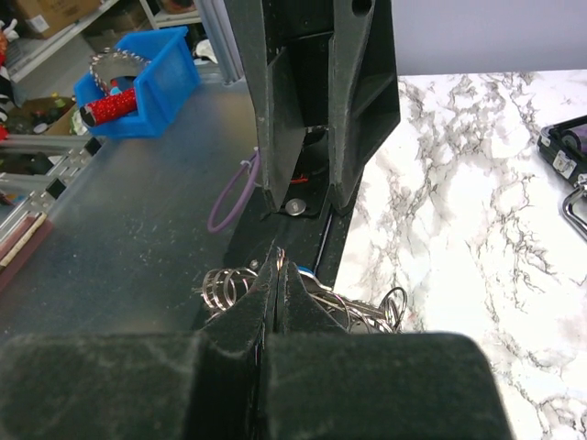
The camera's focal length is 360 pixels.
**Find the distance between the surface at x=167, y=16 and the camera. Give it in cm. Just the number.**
236.6

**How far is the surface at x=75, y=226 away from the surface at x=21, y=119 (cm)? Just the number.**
171.4

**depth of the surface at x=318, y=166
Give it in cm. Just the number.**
52.6

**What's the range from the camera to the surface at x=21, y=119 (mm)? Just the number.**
1834

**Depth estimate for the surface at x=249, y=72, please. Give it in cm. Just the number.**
16.1

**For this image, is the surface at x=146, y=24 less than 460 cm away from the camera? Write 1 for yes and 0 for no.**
1

